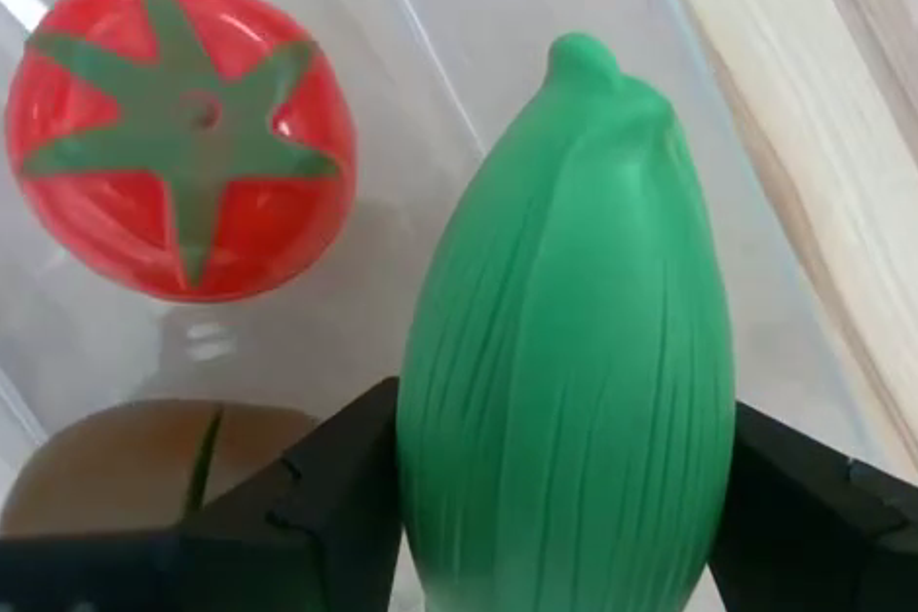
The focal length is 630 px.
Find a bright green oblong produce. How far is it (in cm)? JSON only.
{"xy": [566, 425], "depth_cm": 6.7}
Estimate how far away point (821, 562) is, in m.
0.068
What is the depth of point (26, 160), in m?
0.096
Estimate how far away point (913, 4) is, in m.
0.172
